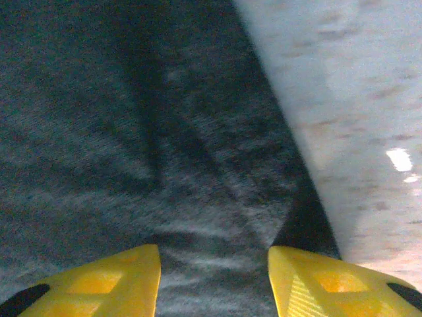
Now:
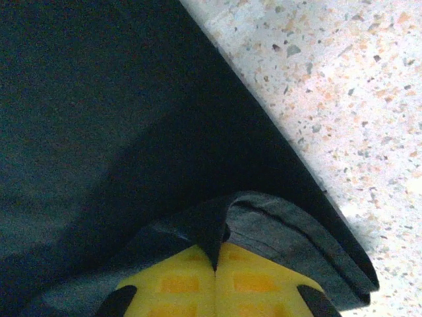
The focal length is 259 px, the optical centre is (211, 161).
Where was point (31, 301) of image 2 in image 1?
out of view
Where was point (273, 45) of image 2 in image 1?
moved
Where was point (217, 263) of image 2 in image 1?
on the gripper
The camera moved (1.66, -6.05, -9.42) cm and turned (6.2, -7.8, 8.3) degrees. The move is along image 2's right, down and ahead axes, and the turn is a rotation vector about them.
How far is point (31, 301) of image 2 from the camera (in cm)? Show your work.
Match in image 1: out of view, so can't triangulate
Depth ≈ 19.5 cm
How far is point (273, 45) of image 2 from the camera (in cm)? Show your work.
Match in image 1: it moved, so can't triangulate
Depth ≈ 10.6 cm
